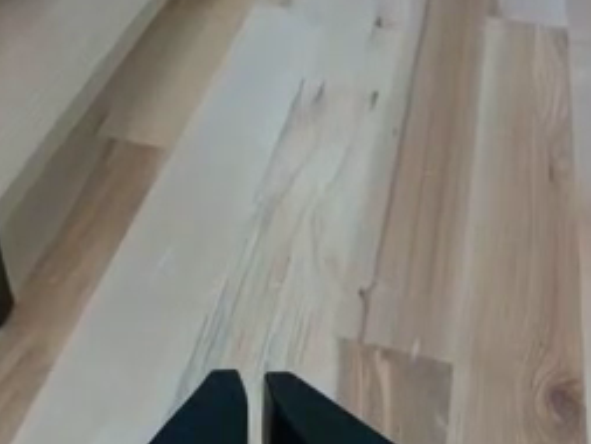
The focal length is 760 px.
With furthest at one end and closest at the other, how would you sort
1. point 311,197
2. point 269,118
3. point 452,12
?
point 452,12, point 269,118, point 311,197

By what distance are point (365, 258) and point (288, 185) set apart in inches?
2.00

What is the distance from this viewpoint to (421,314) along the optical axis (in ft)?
0.93

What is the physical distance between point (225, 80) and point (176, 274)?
0.14 m

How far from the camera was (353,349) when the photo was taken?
0.878 ft

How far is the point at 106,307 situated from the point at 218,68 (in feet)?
0.55

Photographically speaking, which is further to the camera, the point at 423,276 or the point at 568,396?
the point at 423,276

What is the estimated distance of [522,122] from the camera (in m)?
0.38

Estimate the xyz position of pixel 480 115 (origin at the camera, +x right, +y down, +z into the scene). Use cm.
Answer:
(8.6, -5.0, 38.4)

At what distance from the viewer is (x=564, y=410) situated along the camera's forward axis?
259 mm

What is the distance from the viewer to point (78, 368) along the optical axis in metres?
0.25

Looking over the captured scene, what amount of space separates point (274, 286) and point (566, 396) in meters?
0.11

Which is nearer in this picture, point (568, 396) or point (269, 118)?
point (568, 396)

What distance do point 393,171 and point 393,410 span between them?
0.413 ft

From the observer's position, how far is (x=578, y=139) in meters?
0.38

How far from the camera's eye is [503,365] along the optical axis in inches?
10.65

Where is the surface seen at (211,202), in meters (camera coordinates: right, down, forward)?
(-0.036, -0.008, 0.317)

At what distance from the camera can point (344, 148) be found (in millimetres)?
354

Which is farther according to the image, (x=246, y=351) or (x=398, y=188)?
(x=398, y=188)

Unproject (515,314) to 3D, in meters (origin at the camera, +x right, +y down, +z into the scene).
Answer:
(0.079, 0.034, 0.289)

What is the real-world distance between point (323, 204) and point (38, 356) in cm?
13.5

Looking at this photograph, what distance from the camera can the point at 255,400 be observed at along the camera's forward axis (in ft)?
0.77

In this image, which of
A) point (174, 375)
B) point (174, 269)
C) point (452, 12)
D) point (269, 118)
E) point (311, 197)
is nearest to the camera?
point (174, 375)
